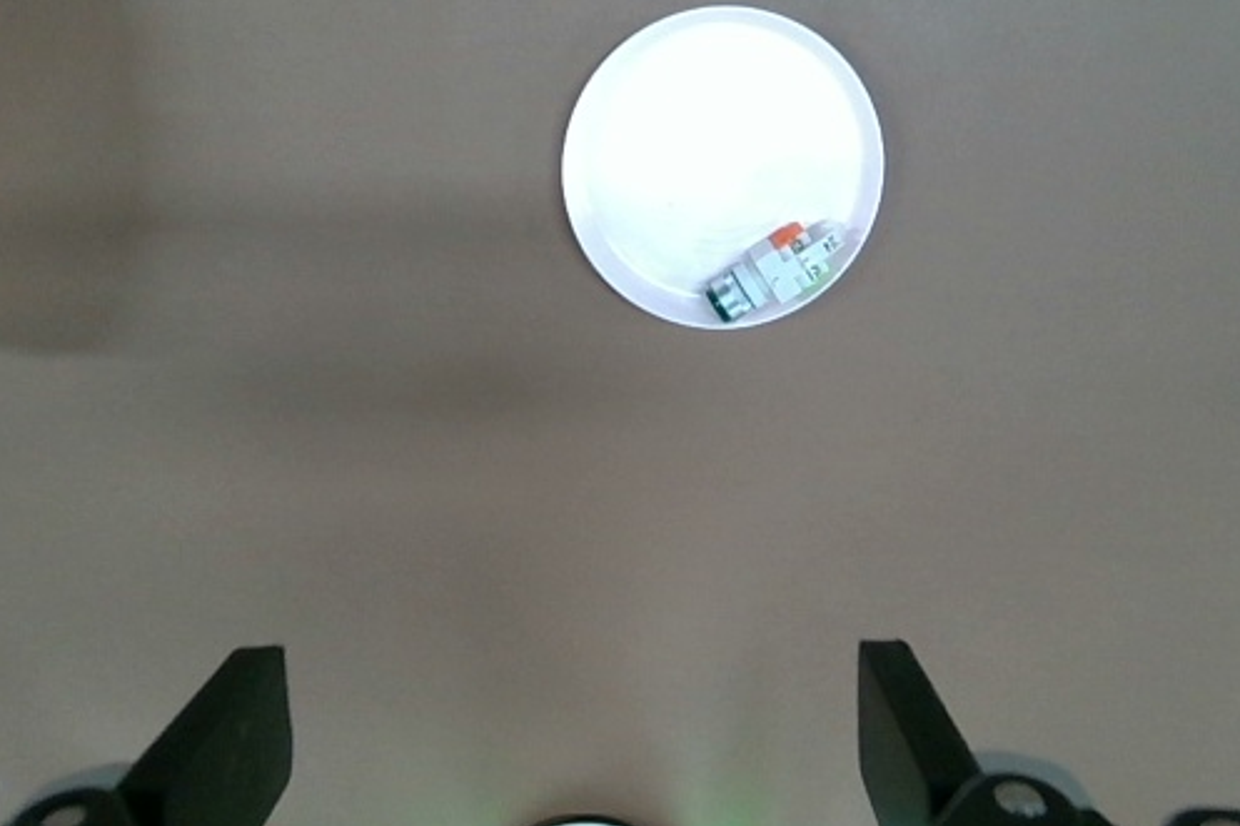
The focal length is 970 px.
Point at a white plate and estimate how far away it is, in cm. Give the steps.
Location: (722, 128)
Endpoints: (651, 309), (794, 24)
Apparent size = √((794 − 651)² + (309 − 24)²) = 319 px
Physical size ≈ 18.3 cm
Depth = focal length × physical size ÷ apparent size = 970 × 18.3 ÷ 319 = 55.6 cm
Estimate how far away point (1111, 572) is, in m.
0.632
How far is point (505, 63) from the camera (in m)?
0.555
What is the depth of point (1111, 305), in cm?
58.8
